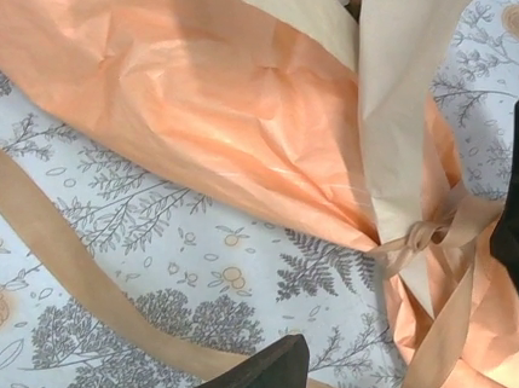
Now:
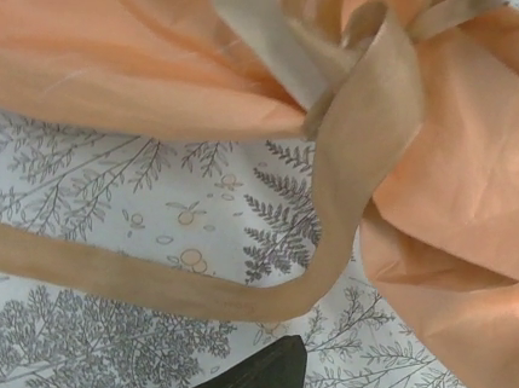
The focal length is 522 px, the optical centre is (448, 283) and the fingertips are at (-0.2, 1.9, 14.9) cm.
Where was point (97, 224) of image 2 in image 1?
[156, 238]
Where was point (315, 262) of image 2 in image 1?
[339, 289]
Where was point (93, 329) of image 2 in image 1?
[140, 328]
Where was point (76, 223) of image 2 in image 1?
[139, 235]
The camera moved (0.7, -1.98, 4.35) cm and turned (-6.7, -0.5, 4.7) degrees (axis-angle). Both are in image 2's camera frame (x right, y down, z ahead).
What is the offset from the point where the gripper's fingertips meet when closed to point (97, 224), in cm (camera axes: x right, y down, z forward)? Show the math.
Match in image 1: (156, 238)
Lens distortion: small
Corrected for the turn = (156, 238) rotated by (6.7, 0.5, -4.7) degrees = (153, 200)
Disparity in x = 153 - 97 = 56 px
Pixels from centre = 153 - 448 = -295 px
Depth = (focal length * move right - pixels from centre * move ahead) / disparity = (522 * 0.7 - (-295) * 4.35) / 56 = (365.4 - (-1283.25)) / 56 = 1648.65 / 56 = 29.4 cm
Right of the camera ≈ -20.0 cm
Down from the camera ≈ -3.4 cm
Offset = (right, down, depth) - fingertips = (-20.0, -3.4, 29.4) - (-0.2, 1.9, 14.9) = (-19.8, -5.3, 14.5) cm
Between the fingers? no
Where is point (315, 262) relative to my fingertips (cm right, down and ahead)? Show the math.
Match in image 1: (339, 289)
Lens distortion: small
Corrected for the turn = (339, 289) rotated by (6.7, 0.5, -4.7) degrees = (342, 237)
Disparity in x = 342 - 315 = 27 px
Pixels from centre = 342 - 448 = -106 px
Depth = (focal length * move right - pixels from centre * move ahead) / disparity = (522 * 0.7 - (-106) * 4.35) / 27 = (365.4 - (-461.1)) / 27 = 826.5 / 27 = 30.6 cm
Right of the camera = (x - centre x) * depth / focal length = (315 - 448) * 30.6 / 522 = -7.8 cm
Down from the camera = (y - centre y) * depth / focal length = (262 - 283) * 30.6 / 522 = -1.2 cm
Offset = (right, down, depth) - fingertips = (-7.8, -1.2, 30.6) - (-0.2, 1.9, 14.9) = (-7.6, -3.1, 15.7) cm
Between the fingers? no
